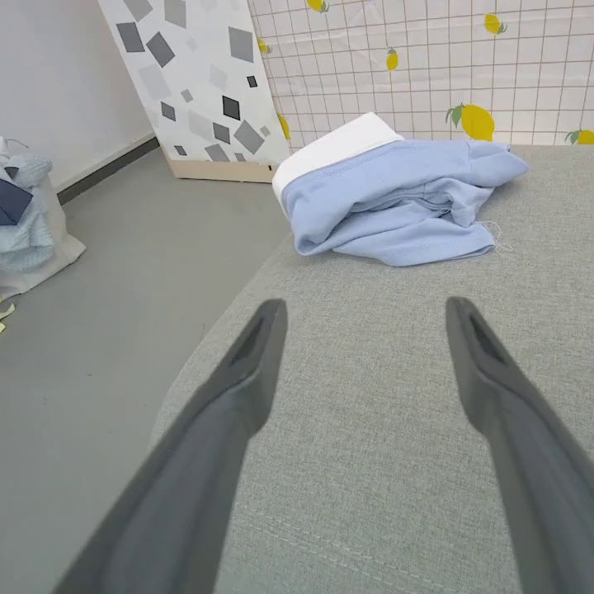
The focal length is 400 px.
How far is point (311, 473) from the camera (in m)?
0.25
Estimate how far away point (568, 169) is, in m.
0.43
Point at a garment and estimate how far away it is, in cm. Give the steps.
Location: (381, 192)
Edges: (275, 176), (484, 202)
Size in the image = sqrt((484 - 275)^2 + (202 - 176)^2) = 211 px
Real size: about 20.4 cm
Depth = focal length * real size / size in the image = 400 * 20.4 / 211 = 38.7 cm
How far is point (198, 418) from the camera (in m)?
0.07
